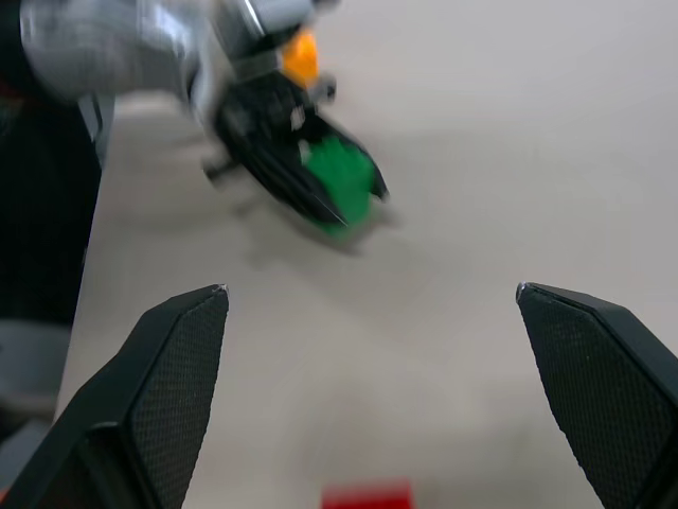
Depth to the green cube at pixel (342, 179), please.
25.2 cm
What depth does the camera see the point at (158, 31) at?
26.1 cm
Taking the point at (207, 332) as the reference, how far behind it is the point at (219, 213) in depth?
19.9 cm
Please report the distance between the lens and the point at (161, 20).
26.1 cm
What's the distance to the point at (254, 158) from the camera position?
25.6 cm
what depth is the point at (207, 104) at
26.4 cm
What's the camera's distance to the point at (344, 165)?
25.8 cm
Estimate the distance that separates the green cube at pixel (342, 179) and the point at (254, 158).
5.6 cm
